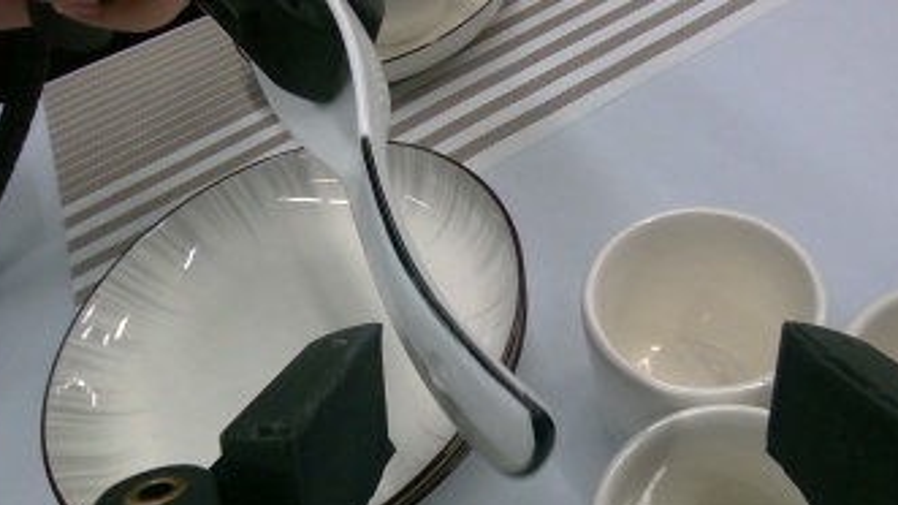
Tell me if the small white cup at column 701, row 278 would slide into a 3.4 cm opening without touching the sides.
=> No
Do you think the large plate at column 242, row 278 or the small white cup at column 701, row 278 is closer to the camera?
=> The small white cup is nearer the lens.
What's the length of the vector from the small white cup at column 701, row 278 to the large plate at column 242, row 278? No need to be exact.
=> roughly 20 cm
